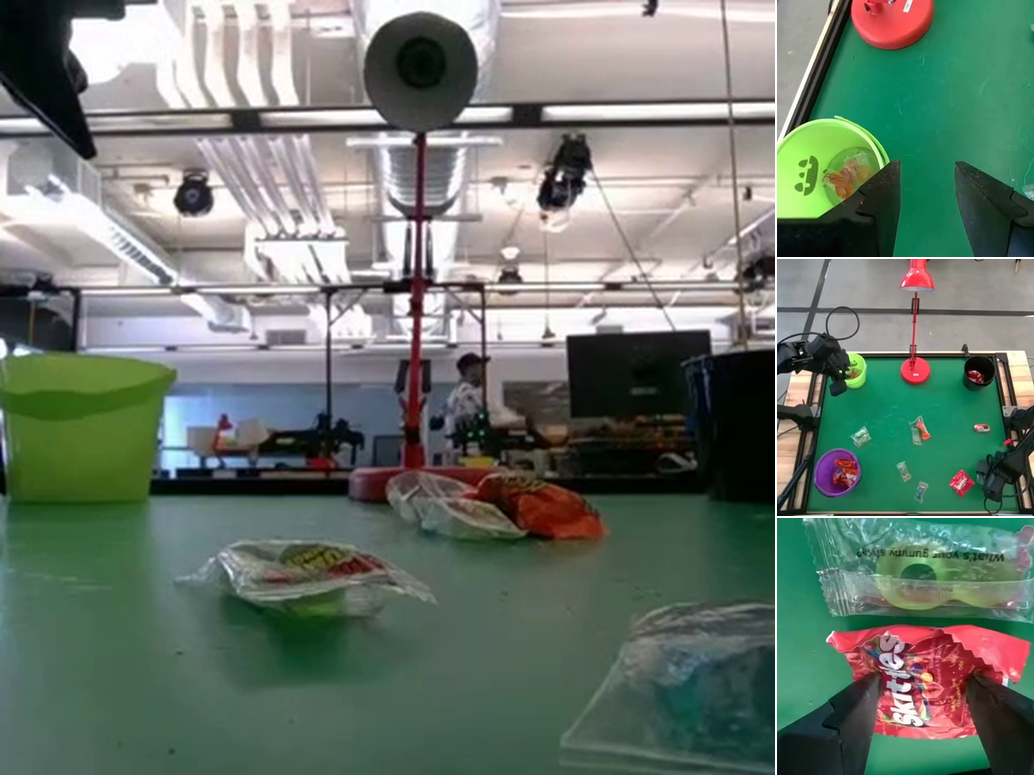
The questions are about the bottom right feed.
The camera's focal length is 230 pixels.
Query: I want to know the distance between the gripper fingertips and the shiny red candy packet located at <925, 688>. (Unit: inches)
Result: 0.3
